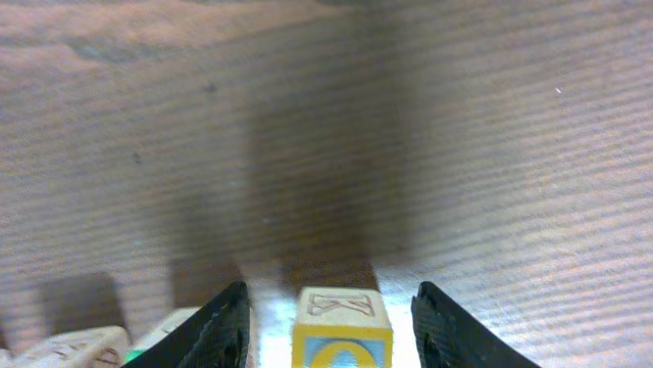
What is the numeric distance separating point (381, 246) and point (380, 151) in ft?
0.114

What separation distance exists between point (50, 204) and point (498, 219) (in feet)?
0.548

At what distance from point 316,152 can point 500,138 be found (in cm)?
6.6

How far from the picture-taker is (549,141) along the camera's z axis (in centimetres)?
11.8

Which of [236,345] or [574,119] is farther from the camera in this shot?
[574,119]

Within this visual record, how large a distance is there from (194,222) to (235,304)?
0.048m

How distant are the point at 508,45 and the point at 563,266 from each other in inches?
3.24

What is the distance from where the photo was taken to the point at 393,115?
0.392 feet

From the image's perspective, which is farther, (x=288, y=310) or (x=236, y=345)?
(x=288, y=310)

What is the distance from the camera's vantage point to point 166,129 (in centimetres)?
12.1

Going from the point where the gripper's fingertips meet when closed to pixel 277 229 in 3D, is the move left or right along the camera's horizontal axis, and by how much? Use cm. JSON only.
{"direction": "left", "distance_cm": 1.8}

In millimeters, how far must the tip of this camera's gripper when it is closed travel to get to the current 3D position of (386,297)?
36

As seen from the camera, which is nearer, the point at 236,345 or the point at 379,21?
the point at 236,345

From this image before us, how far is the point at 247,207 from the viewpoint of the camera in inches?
4.81

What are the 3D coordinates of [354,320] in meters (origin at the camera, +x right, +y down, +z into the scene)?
(0.007, 0.038, 0.092)

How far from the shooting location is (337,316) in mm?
95

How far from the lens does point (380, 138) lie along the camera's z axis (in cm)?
12.0

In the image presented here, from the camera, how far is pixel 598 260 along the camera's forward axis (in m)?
0.120

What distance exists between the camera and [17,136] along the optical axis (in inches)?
4.84

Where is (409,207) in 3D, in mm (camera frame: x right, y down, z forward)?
(29, 8, 121)

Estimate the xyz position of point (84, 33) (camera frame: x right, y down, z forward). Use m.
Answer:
(-0.090, -0.055, 0.121)

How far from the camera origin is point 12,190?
0.407ft

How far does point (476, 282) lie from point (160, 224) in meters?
0.119

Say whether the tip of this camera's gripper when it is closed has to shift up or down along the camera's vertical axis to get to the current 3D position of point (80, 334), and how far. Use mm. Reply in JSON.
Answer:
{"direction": "down", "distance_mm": 22}

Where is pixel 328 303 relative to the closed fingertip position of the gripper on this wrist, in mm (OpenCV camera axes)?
(1, 4, 9)
